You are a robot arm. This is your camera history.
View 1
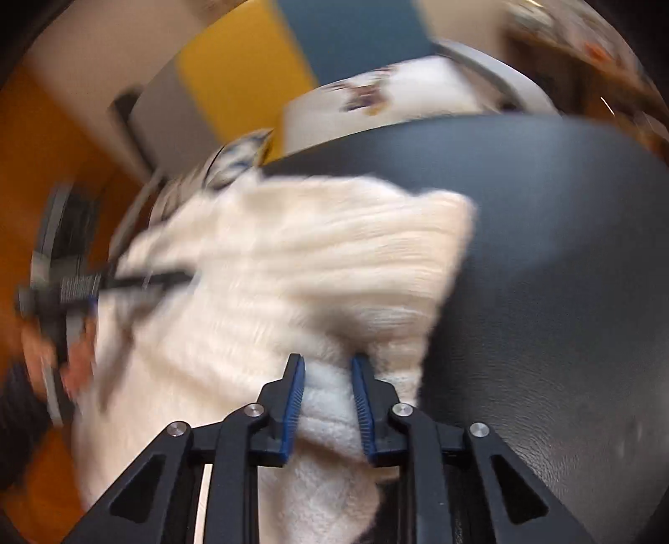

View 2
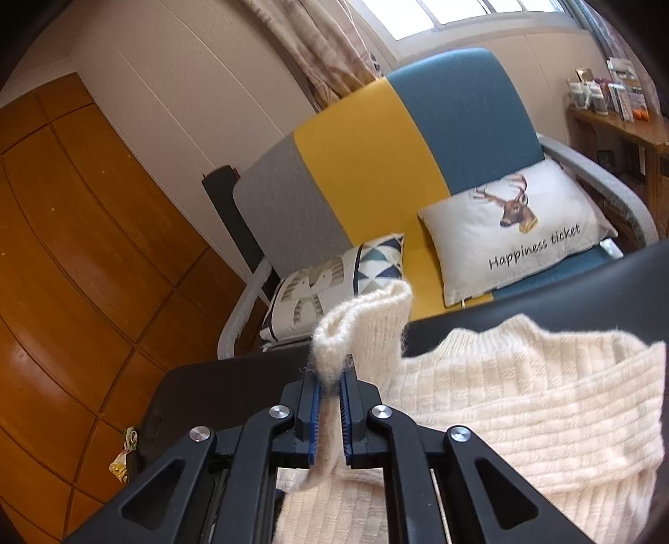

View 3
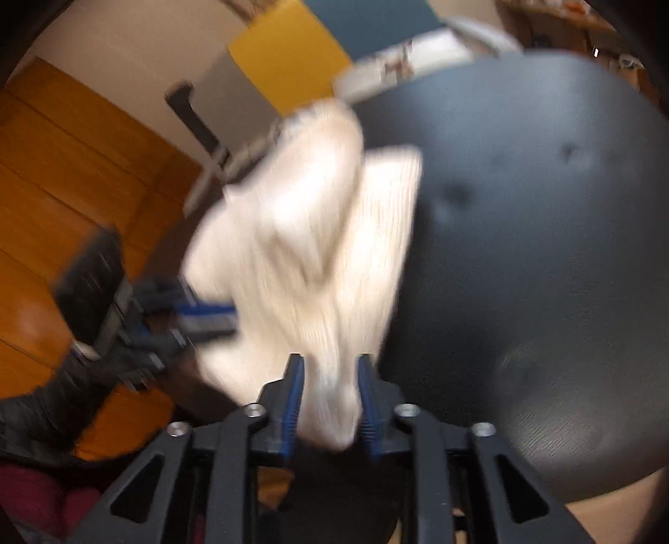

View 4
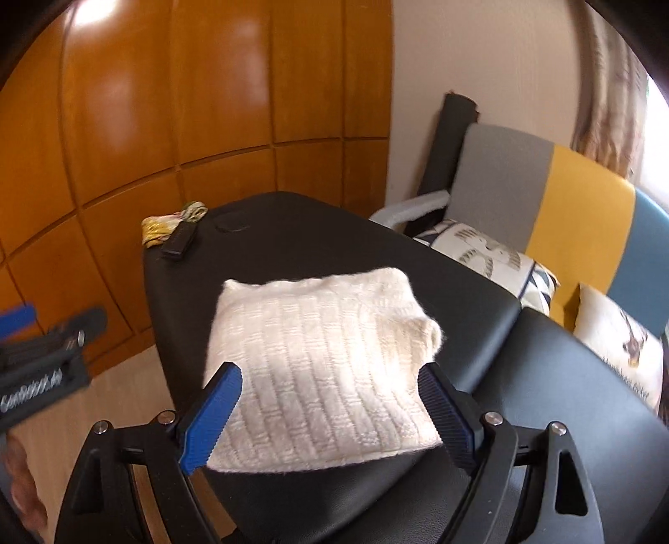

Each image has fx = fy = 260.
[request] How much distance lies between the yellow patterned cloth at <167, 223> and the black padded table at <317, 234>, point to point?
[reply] That's roughly 44 centimetres.
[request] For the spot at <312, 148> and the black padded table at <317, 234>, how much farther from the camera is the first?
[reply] Roughly 41 centimetres.
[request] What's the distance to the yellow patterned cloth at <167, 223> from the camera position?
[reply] Maybe 61 centimetres.
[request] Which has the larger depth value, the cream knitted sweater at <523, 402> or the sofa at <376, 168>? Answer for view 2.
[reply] The sofa.
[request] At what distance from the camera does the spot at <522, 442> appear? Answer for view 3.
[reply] It's about 9 centimetres away.
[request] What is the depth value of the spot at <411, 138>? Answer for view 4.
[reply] Estimated at 111 centimetres.
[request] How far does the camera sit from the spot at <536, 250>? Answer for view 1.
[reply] Depth: 11 centimetres.
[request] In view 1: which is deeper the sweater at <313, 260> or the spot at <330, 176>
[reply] The spot at <330, 176> is further away.
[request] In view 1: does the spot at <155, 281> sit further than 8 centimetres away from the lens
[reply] Yes
